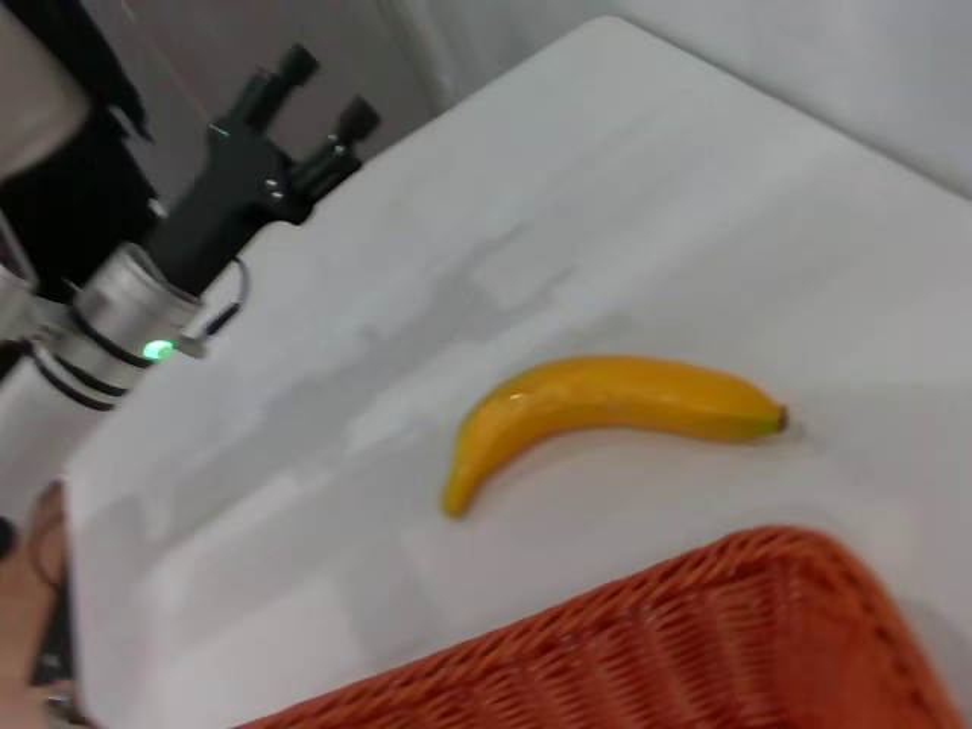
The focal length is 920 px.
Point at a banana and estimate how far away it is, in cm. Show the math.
Position in the image: (608, 403)
Edges: (453, 452), (739, 378)
Size in pixels = √((739 − 453)² + (452 − 378)²) = 295 px
Real size ≈ 15.9 cm
Distance from the camera = focal length × real size / size in pixels = 920 × 15.9 / 295 = 49.6 cm
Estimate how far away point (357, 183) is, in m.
0.78
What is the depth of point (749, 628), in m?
0.36
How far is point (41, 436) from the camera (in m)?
0.46
